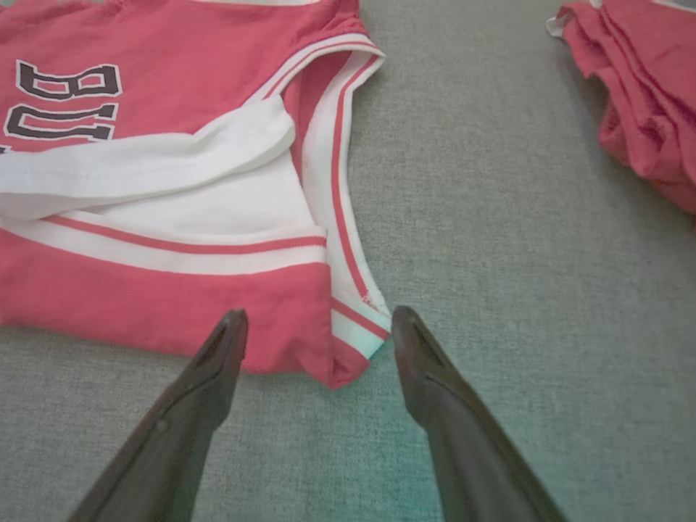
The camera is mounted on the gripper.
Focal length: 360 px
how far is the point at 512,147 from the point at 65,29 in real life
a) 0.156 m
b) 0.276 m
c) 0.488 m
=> b
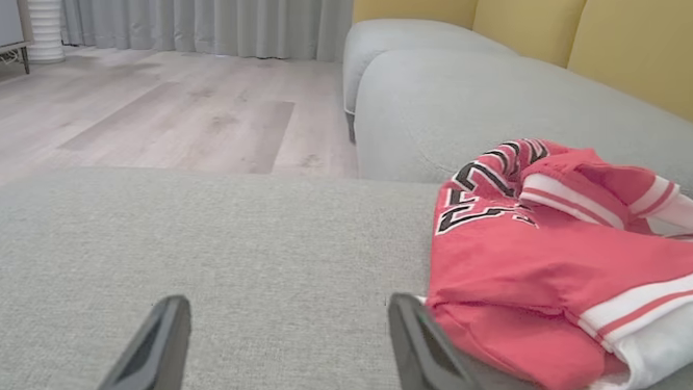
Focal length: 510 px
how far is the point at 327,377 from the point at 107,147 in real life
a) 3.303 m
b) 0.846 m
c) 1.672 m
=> c
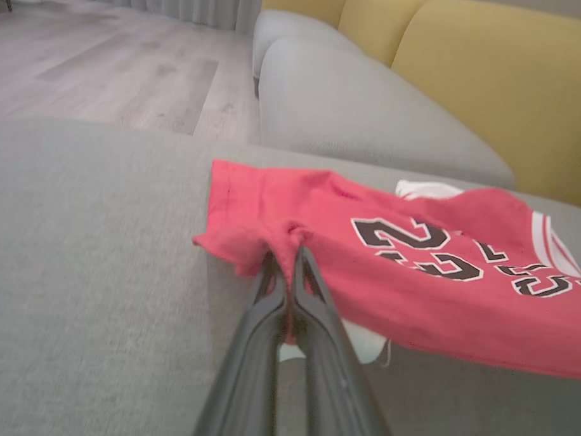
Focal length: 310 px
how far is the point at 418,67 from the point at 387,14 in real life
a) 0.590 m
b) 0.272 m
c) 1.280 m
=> a
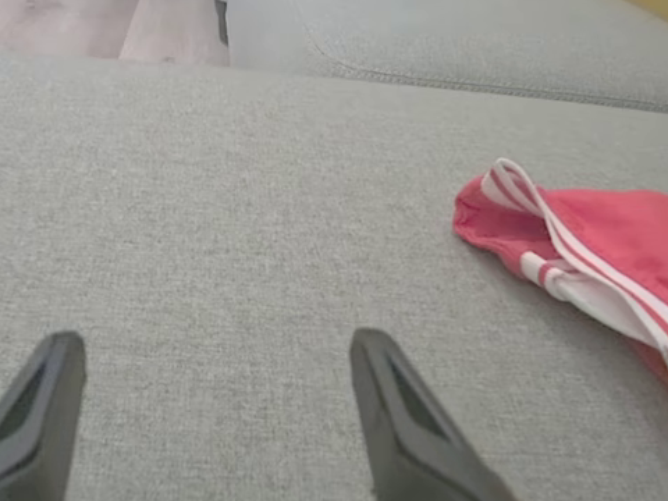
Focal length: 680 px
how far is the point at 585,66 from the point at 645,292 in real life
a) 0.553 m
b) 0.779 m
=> a
